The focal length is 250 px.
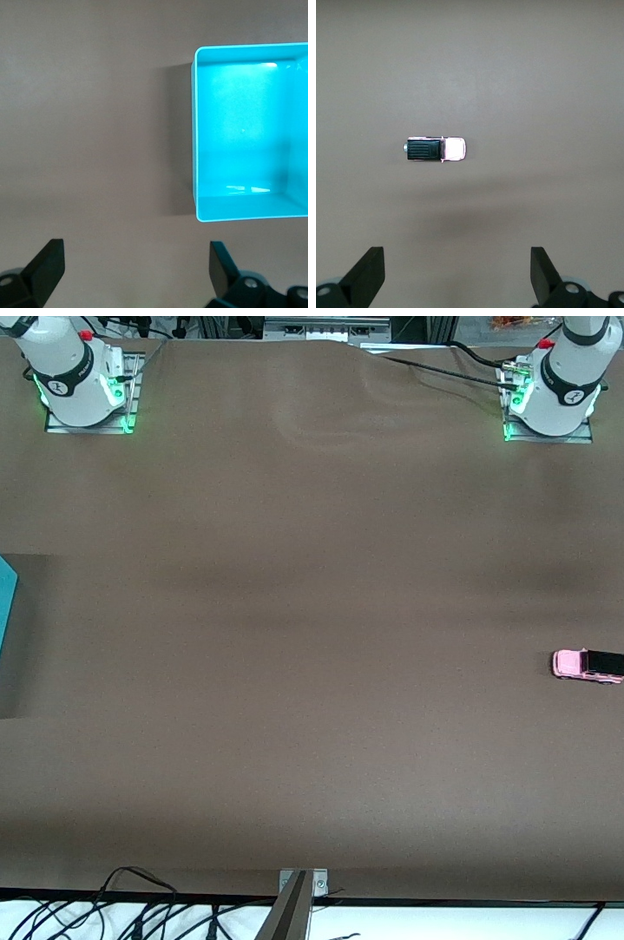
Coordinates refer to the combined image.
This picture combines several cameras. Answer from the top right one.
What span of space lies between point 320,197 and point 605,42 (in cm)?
73.9

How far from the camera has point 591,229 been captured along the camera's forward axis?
593mm

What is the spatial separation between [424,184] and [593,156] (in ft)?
1.310

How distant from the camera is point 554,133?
0.569 metres

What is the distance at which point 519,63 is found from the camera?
0.552m

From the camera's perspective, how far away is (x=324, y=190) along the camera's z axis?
0.578 metres

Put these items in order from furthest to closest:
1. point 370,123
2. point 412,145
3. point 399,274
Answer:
point 399,274 > point 370,123 > point 412,145

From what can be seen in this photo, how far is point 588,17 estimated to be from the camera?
1.782 ft

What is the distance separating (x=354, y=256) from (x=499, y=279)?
1.167 ft

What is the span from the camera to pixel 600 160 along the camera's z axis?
57.6 centimetres

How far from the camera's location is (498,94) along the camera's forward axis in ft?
1.833

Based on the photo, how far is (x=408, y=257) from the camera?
0.596 m

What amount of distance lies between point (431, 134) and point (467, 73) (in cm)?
15.9

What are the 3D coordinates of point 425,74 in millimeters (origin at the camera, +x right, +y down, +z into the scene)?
(-97, -175, 553)

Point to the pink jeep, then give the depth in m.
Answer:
(436, 149), 0.531 m

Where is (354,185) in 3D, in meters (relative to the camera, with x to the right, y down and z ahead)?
(-0.267, 0.072, 0.577)

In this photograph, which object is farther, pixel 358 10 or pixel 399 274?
pixel 399 274

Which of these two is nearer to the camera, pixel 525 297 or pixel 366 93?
pixel 366 93
